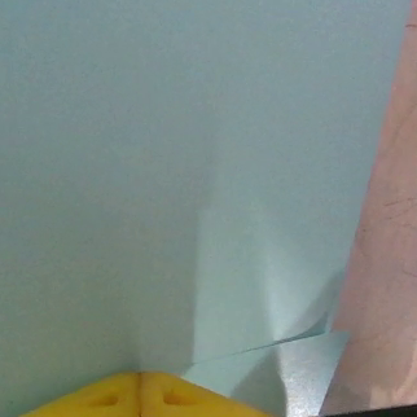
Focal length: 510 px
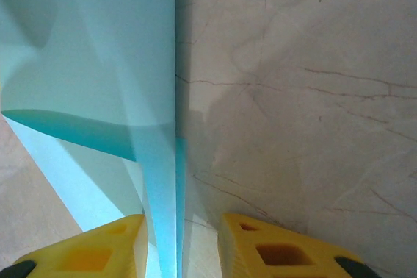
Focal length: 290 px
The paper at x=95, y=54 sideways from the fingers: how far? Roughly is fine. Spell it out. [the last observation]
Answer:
Three centimetres to the left
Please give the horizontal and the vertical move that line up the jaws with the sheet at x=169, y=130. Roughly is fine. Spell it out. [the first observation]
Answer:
Zero centimetres to the right, five centimetres up
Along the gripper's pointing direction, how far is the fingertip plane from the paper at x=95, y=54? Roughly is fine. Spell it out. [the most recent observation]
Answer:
Five centimetres
